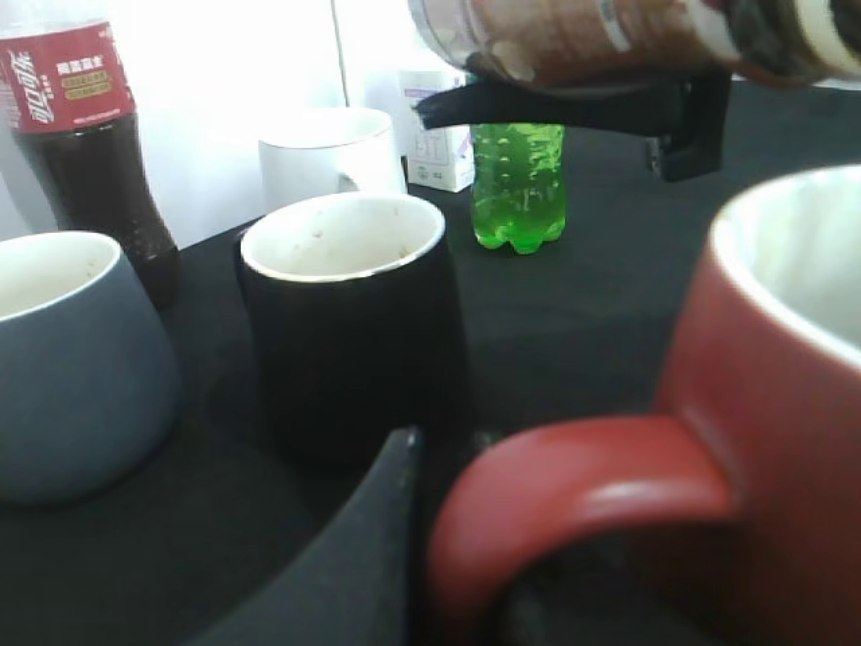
gripper opening for the black mug near x=353, y=338: 8cm.
Euclidean the black mug near x=353, y=338–the white mug near x=330, y=154: 16cm.
the black mug near x=353, y=338 z-depth: 23cm.
